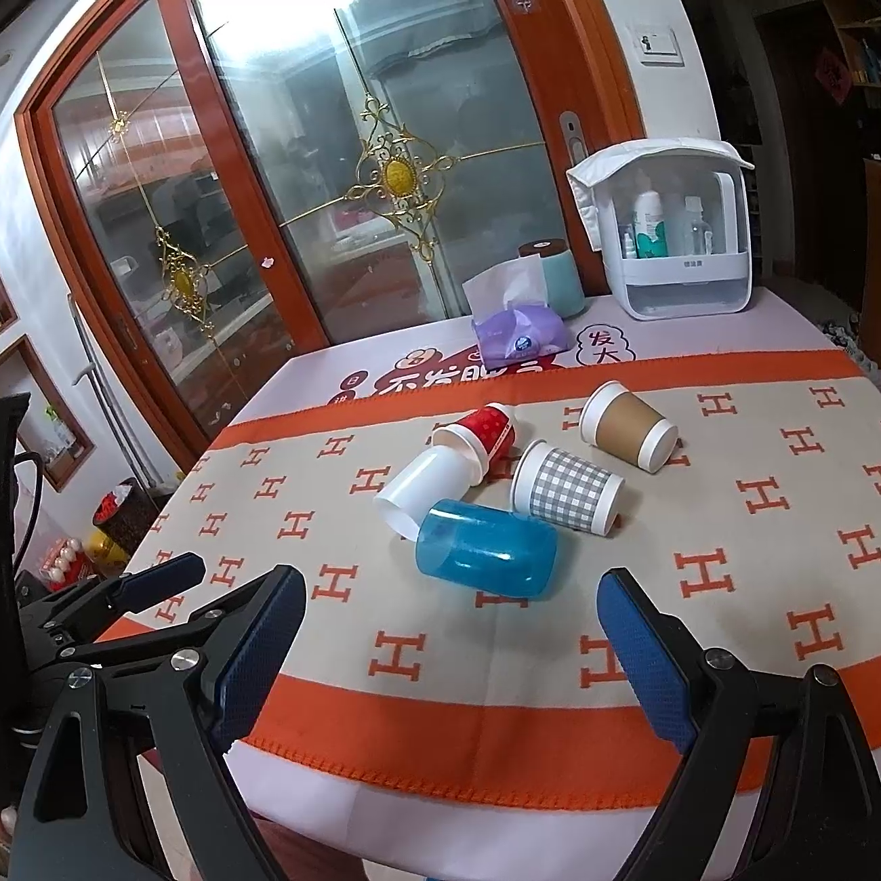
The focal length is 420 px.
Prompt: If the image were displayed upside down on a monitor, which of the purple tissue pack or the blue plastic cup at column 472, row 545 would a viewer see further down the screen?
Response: the purple tissue pack

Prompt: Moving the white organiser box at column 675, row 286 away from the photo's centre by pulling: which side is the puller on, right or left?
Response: right

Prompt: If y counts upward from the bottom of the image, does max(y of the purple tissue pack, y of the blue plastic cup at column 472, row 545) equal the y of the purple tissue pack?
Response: yes

